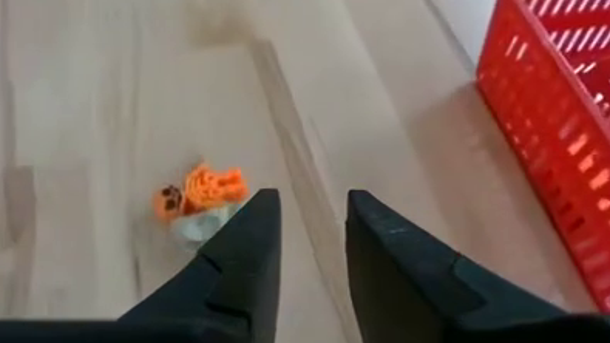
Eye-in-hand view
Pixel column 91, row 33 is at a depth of 0.223 meters.
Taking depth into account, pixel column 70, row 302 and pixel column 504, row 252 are 0.160 meters apart.
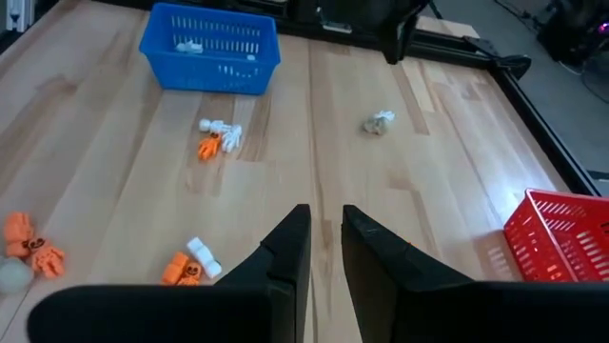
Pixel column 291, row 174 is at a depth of 0.334 meters.
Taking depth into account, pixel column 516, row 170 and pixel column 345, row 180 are 0.250 meters apart.
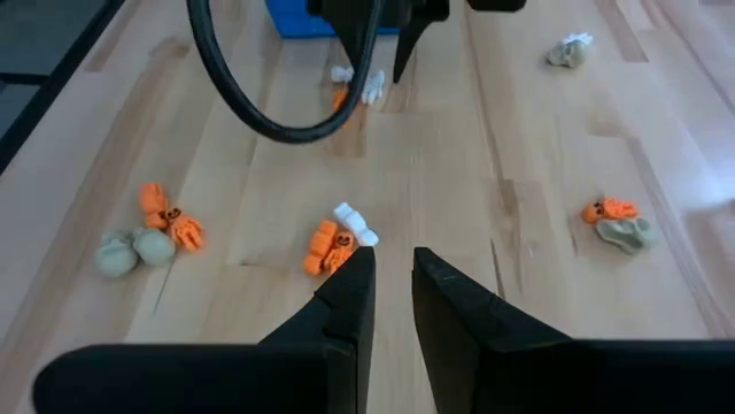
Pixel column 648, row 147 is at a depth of 0.294 meters.
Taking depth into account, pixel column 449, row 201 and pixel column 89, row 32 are 0.393 meters apart.
